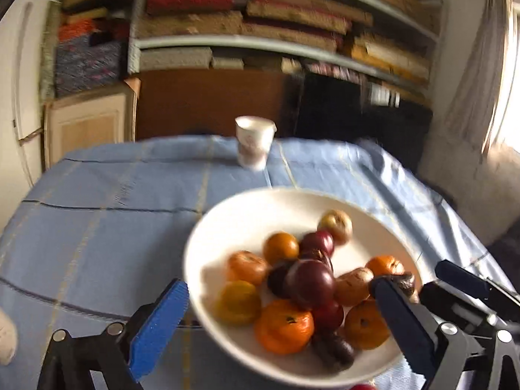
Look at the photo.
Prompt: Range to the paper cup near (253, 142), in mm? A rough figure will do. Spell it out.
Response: three hundred eighty-eight millimetres

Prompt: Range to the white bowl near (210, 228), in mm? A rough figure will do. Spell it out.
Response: two hundred thirty-six millimetres

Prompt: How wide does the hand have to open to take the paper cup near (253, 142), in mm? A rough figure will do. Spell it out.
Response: sixty-two millimetres

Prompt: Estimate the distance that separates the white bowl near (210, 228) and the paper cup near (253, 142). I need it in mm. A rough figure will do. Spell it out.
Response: two hundred ten millimetres

